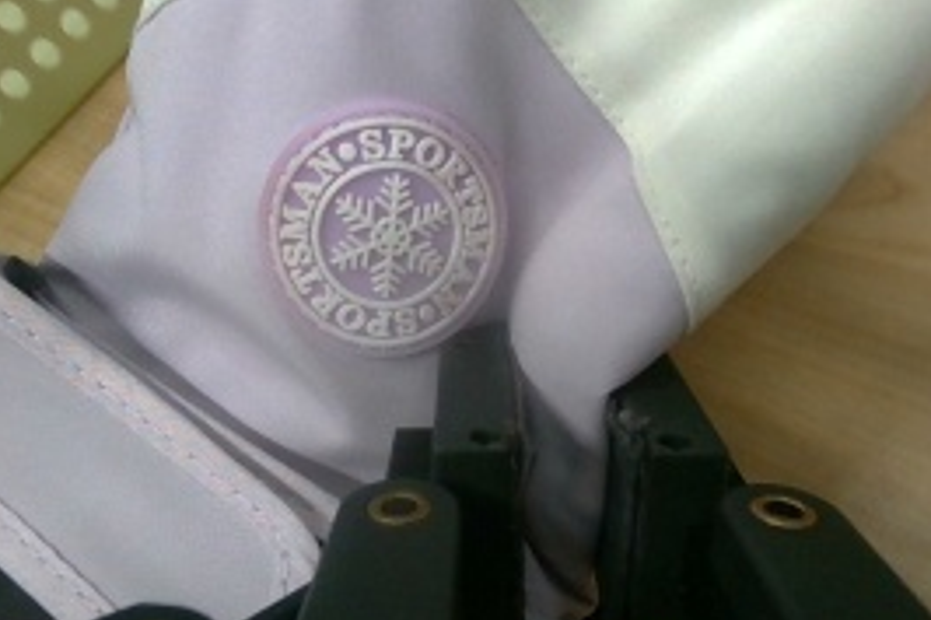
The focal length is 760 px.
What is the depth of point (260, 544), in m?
0.092
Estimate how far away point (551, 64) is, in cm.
8.5
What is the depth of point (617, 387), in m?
0.092
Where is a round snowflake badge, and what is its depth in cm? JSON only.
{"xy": [386, 225], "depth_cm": 8.7}
